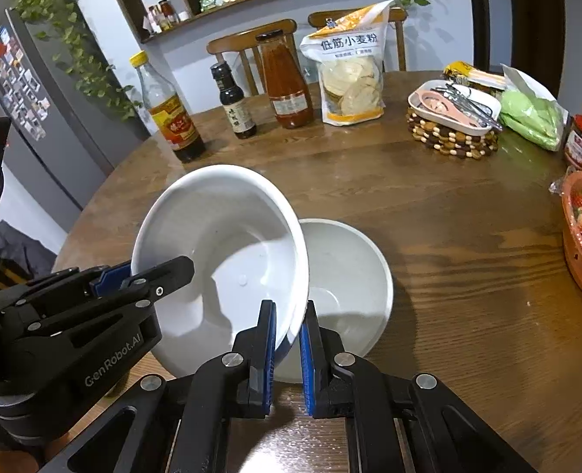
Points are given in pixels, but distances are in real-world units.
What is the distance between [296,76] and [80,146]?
116.9 centimetres

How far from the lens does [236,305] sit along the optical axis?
0.540 feet

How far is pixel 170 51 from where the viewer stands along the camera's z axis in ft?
3.672

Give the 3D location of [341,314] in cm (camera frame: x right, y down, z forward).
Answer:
(4.3, 6.5, 21.6)

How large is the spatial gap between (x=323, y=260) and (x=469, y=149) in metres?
0.287

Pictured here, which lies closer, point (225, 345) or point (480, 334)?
point (225, 345)

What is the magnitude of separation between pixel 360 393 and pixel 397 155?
35.7 cm

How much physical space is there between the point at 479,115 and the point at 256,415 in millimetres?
440

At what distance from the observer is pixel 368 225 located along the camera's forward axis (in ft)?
0.954

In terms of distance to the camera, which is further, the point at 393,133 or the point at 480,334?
the point at 393,133

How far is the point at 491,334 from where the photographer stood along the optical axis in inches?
7.12

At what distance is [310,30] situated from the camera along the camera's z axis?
1.048 meters

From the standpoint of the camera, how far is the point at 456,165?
313 millimetres

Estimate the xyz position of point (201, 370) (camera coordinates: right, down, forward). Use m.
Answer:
(-0.027, 0.040, 0.070)

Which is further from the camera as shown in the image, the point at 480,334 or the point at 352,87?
the point at 352,87

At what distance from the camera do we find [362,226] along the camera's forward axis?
0.961ft

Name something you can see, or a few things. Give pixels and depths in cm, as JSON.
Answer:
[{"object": "large white bowl", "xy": [223, 241], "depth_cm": 17.3}, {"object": "beaded mat", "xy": [453, 144], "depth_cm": 32.0}, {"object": "smaller white bowl", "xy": [348, 280], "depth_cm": 21.6}]

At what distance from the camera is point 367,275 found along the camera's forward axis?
0.193 metres
